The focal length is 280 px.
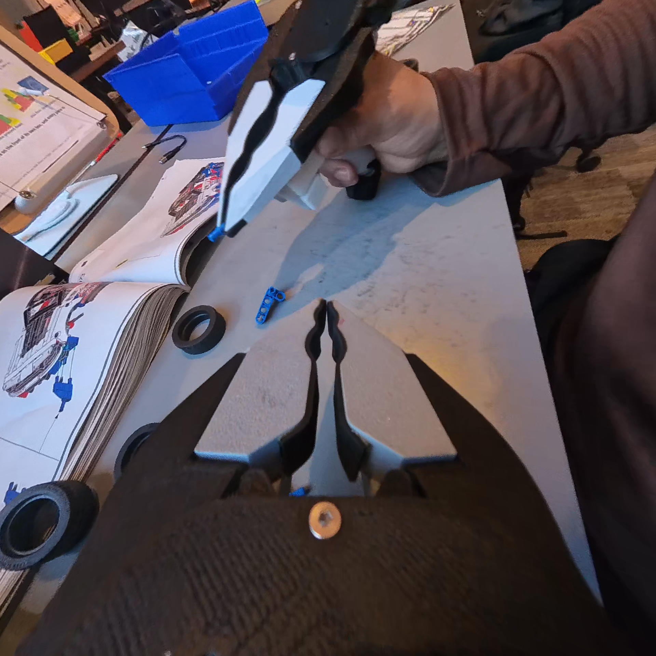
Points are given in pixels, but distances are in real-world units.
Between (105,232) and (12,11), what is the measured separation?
691.5 centimetres

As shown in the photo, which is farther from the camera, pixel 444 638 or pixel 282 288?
pixel 282 288

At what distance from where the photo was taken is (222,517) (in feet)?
0.16

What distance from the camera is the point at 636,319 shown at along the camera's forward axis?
0.16 meters

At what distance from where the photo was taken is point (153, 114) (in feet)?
1.97

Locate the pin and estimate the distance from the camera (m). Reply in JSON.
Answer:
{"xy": [216, 234], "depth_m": 0.178}

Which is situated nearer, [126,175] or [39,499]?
[39,499]

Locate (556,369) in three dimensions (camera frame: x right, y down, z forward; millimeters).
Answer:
(179, 33, 215)

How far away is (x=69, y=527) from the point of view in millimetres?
163

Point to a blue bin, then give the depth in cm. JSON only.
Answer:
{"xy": [191, 81], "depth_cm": 47.5}

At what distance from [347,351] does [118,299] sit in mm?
242

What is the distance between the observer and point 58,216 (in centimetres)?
48.4

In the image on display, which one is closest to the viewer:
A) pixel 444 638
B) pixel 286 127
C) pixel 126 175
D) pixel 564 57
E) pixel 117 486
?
pixel 444 638

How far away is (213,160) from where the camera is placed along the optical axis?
43.2 cm

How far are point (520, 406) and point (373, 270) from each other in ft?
0.44

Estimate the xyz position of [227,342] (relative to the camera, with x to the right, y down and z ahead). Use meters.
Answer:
(-0.084, 0.012, 0.228)

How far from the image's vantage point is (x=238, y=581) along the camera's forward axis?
0.04 metres

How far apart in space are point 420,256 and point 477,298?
5.6cm

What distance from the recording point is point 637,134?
1080mm

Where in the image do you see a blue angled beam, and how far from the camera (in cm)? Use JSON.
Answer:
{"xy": [269, 306], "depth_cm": 22.3}
